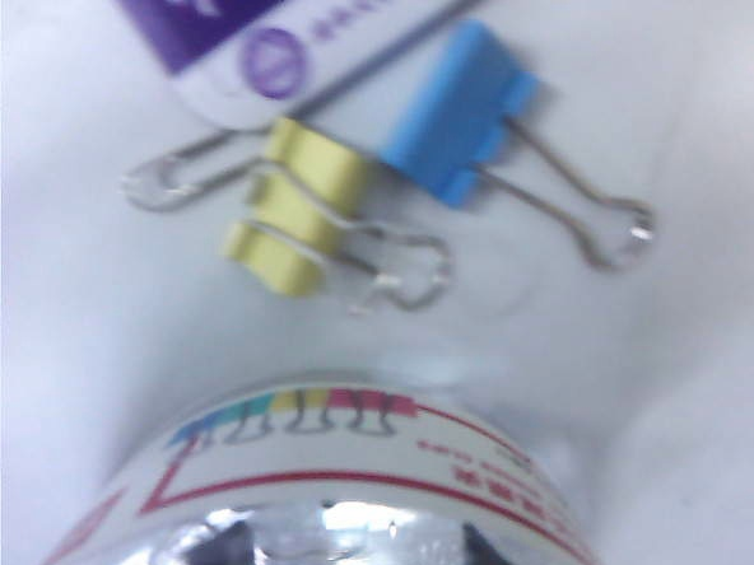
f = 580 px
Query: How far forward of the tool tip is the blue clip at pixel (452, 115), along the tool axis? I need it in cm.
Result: 3
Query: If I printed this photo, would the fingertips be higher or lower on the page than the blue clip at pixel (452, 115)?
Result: lower
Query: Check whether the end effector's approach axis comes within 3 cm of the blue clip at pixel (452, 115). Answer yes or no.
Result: no
